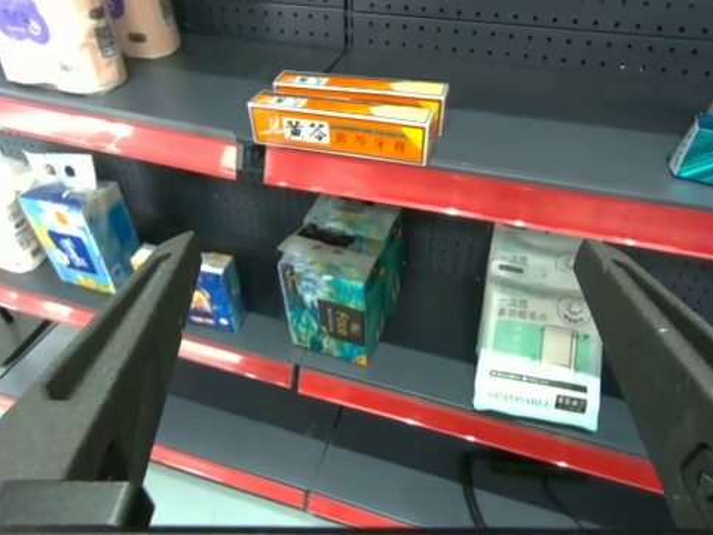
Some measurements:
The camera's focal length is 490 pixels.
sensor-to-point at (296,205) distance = 35 inches
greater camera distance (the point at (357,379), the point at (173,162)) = The point at (357,379)
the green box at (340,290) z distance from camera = 26 inches
